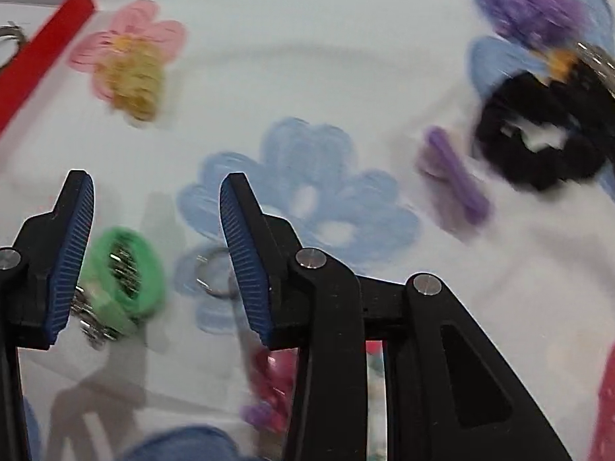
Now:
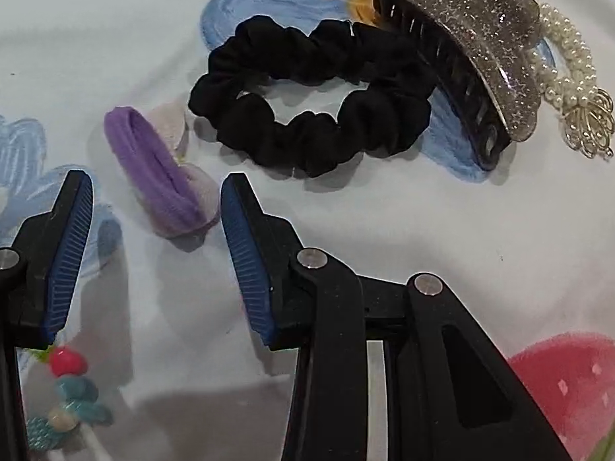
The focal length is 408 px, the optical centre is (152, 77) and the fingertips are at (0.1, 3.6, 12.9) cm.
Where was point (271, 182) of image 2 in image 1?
[516, 194]
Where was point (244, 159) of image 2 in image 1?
[500, 175]
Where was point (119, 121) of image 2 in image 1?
[439, 139]
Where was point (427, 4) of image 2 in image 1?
[606, 78]
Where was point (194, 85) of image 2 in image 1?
[479, 116]
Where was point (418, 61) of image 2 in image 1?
[603, 120]
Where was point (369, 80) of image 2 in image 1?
[575, 128]
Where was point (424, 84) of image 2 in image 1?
[605, 135]
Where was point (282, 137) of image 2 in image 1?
[532, 162]
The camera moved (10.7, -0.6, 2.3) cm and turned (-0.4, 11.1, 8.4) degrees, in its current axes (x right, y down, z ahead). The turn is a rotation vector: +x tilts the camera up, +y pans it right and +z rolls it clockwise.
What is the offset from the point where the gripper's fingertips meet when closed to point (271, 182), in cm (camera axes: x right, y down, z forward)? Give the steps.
Same point in image 1: (516, 194)
Lens distortion: too large to triangulate
Depth ≈ 13.2 cm
Right of the camera ≈ 4.1 cm
Down from the camera ≈ 3.6 cm
From the fingertips = (right, down, depth) − fingertips = (4.1, 3.6, 13.2) − (0.1, 3.6, 12.9) = (4.0, 0.0, 0.3) cm
Would the fingertips close on that exact spot? maybe
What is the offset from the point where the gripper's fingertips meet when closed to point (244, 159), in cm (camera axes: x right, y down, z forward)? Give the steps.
Same point in image 1: (500, 175)
Lens distortion: too large to triangulate
Depth ≈ 14.1 cm
Right of the camera ≈ 3.3 cm
Down from the camera ≈ 3.0 cm
From the fingertips = (right, down, depth) − fingertips = (3.3, 3.0, 14.1) − (0.1, 3.6, 12.9) = (3.2, -0.6, 1.2) cm
Would the fingertips close on that exact spot? maybe
